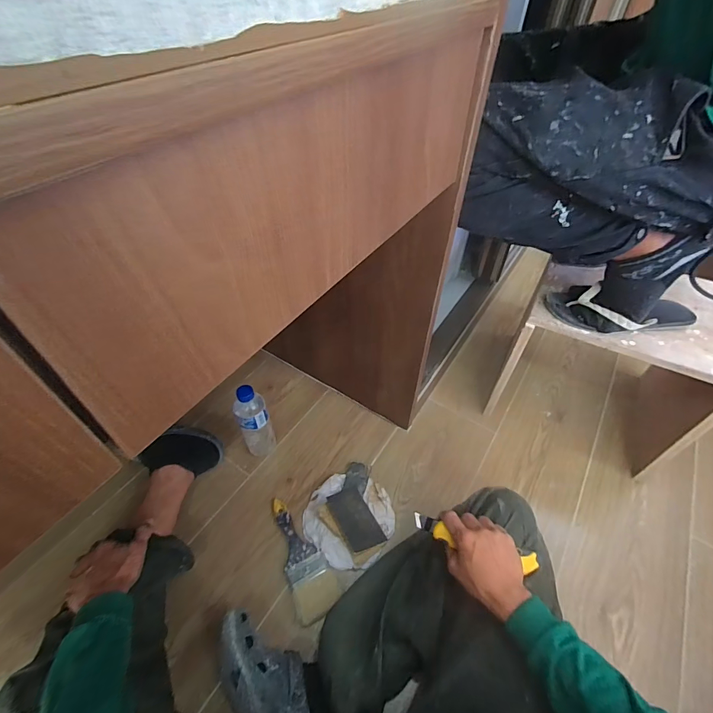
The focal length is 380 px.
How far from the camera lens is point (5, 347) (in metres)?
0.14

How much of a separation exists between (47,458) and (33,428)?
0.02m

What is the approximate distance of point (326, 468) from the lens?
0.83 metres

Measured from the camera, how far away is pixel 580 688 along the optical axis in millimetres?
393

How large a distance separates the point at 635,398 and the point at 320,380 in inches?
32.85

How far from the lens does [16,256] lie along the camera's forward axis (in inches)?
5.29

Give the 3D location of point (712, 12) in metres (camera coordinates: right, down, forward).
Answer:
(0.364, -0.352, 0.386)

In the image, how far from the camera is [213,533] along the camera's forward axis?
2.404 ft

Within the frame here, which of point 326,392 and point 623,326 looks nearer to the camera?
point 623,326

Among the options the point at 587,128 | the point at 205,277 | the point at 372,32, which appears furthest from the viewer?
the point at 587,128

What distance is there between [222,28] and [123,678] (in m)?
0.57

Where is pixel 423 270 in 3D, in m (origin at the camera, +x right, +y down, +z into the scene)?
(0.103, -0.133, 0.582)

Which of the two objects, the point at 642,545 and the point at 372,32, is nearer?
the point at 372,32

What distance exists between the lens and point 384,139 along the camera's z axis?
0.30 meters

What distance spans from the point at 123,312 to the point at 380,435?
2.500ft

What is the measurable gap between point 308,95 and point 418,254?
0.38 metres

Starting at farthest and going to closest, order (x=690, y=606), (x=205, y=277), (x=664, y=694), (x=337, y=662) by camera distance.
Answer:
(x=690, y=606) > (x=664, y=694) > (x=337, y=662) > (x=205, y=277)

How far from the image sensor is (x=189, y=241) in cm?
18.9

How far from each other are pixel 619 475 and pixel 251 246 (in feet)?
3.12

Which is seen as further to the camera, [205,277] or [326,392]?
[326,392]

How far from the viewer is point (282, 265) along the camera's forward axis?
0.842 ft

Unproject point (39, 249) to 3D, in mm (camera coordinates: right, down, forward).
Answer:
(-117, -40, 139)

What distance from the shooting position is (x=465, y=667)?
47.4 centimetres
